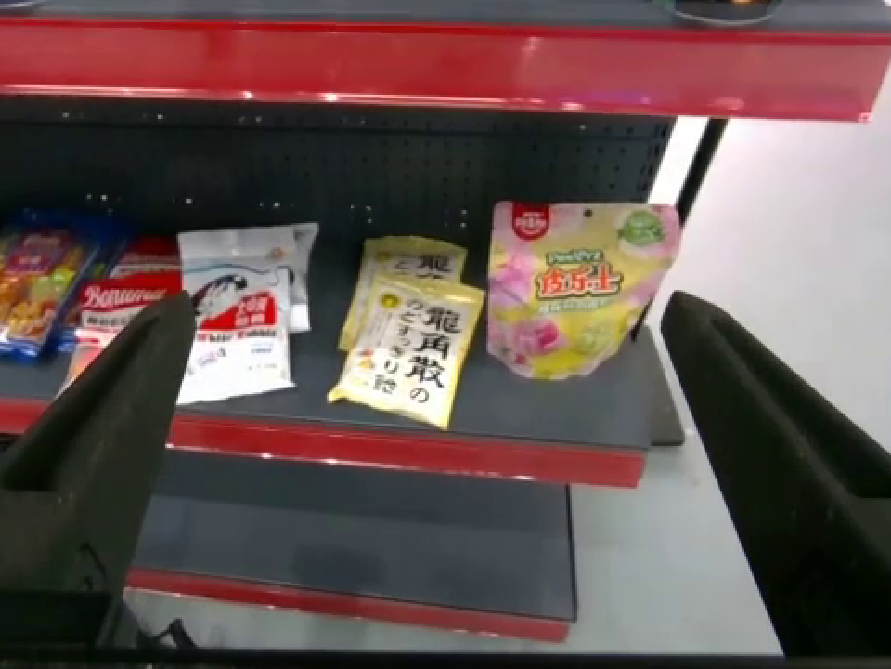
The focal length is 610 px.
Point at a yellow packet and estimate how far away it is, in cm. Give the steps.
Location: (407, 355)
Opposite edges: (360, 332), (462, 362)
Span in pixels = √((462 − 360)² + (362 − 332)²) = 106 px
Actual span ≈ 11.6 cm
Depth = focal length × actual span / span in pixels = 610 × 11.6 / 106 = 66.8 cm
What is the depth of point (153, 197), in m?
0.811
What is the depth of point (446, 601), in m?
0.940
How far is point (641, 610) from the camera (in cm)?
101.2
